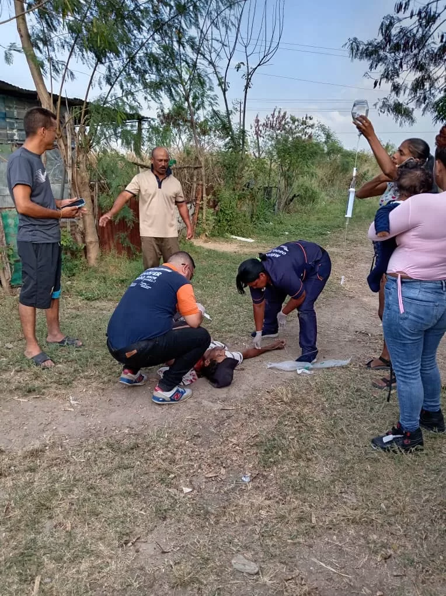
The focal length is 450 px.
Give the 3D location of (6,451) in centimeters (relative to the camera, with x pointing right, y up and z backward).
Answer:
(-129, -91, -268)

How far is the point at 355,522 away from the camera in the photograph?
2191 millimetres

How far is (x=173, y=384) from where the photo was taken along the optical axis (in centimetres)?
328

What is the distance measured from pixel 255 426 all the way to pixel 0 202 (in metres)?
4.83

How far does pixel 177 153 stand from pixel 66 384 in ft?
27.5

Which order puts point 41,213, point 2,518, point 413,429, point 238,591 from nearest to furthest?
point 238,591 < point 2,518 < point 413,429 < point 41,213

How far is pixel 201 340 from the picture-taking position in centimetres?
322

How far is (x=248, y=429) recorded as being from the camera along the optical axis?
299 cm

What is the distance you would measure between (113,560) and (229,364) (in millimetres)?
1896

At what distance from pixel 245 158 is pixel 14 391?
9.87 metres

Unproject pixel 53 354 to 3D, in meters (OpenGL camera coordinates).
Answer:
(-1.48, -0.49, -3.96)

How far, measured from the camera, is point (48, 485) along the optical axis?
2377 mm

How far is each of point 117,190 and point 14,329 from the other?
3.09m

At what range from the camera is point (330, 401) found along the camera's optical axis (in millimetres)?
3340

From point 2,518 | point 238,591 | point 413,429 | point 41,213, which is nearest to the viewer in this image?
point 238,591

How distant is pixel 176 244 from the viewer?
18.6 ft

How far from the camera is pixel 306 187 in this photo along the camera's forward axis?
16391 millimetres

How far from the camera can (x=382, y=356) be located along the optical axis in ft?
13.0

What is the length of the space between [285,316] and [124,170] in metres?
3.71

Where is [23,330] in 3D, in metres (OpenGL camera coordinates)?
(-1.68, -0.27, -3.79)

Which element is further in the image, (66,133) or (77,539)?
(66,133)

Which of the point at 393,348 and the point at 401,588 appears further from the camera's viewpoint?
the point at 393,348

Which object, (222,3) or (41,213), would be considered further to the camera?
(222,3)
